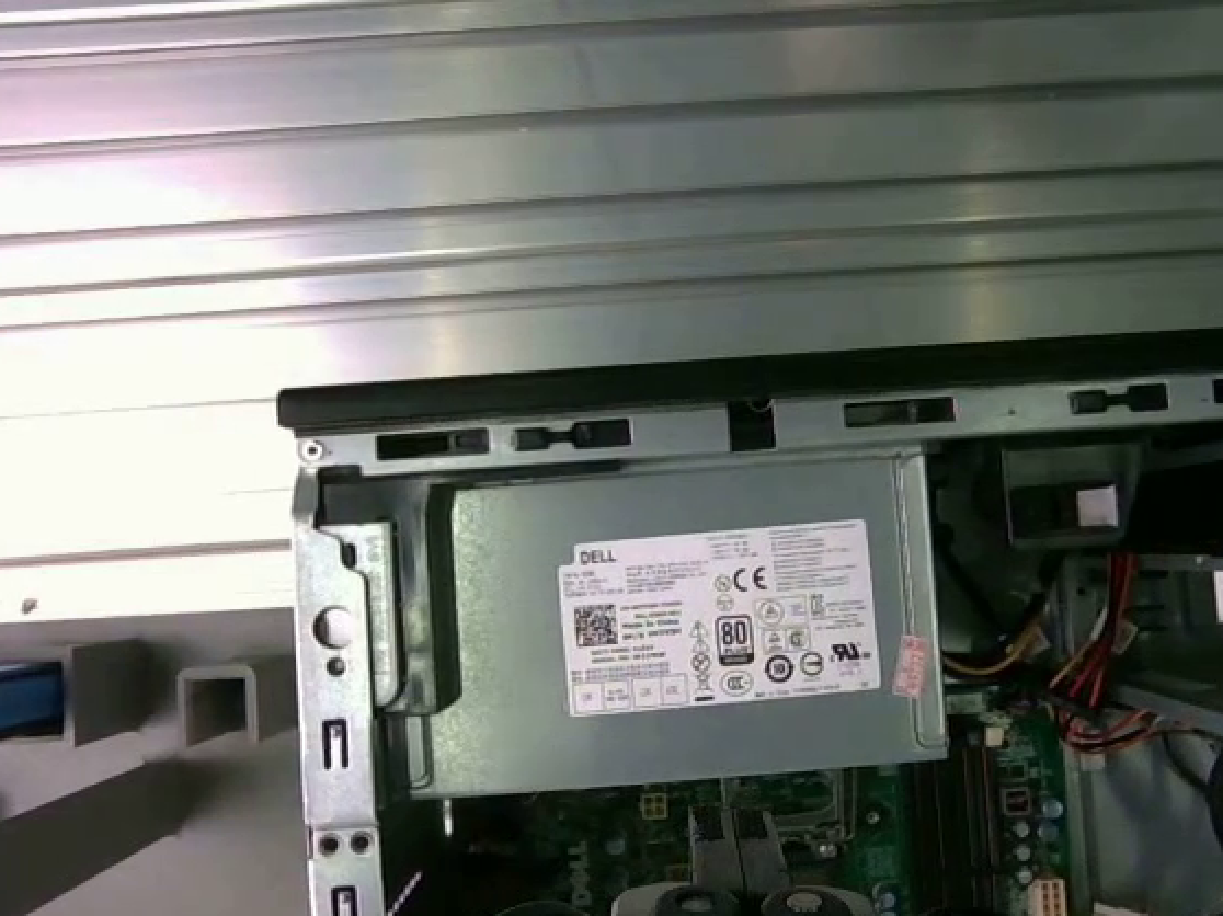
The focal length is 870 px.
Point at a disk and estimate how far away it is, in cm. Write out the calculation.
Location: (16, 697)
Endpoints: (18, 665), (18, 737)
Size in the image = 737 - 665 = 72 px
Actual size ≈ 2.6 cm
Distance = focal length * actual size / size in the image = 870 * 2.6 / 72 = 31.4 cm
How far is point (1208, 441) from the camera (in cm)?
27.6
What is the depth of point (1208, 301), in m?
0.386
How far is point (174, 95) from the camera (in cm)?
37.9
